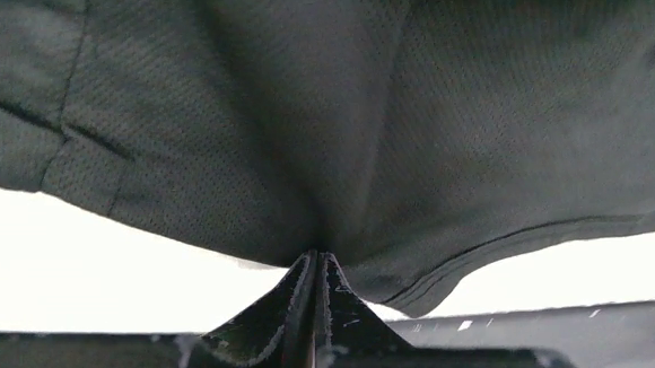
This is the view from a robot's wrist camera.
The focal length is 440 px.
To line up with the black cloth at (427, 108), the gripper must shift right.
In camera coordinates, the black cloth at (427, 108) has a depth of five inches.
